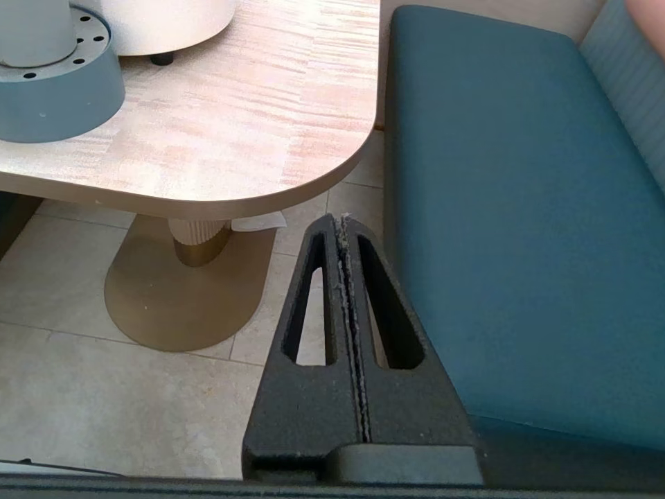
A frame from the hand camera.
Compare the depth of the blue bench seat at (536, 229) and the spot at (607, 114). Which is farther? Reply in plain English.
My answer is the spot at (607, 114).
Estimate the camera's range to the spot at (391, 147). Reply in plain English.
Maybe 39.0 inches.
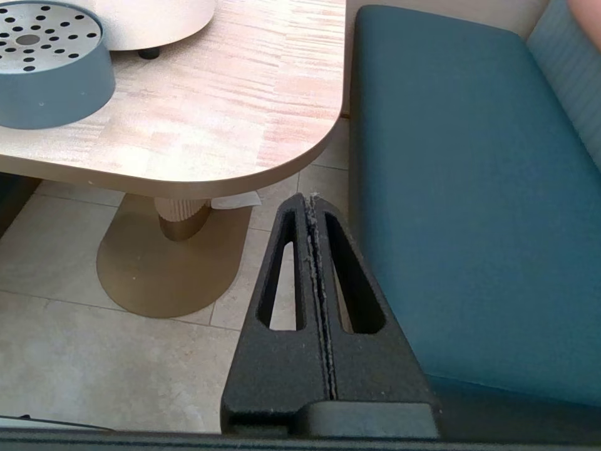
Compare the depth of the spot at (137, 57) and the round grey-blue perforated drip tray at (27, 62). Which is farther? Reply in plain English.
My answer is the spot at (137, 57).
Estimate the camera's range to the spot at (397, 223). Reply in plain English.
Maybe 29.1 inches.
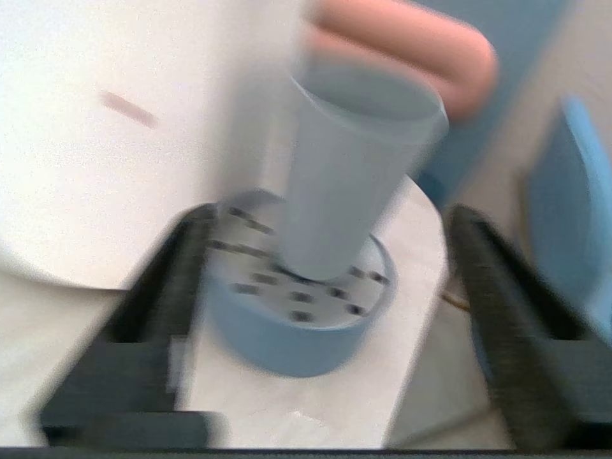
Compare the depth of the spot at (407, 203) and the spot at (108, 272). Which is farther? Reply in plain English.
My answer is the spot at (407, 203).
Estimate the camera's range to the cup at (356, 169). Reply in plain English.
Maybe 8.0 inches.
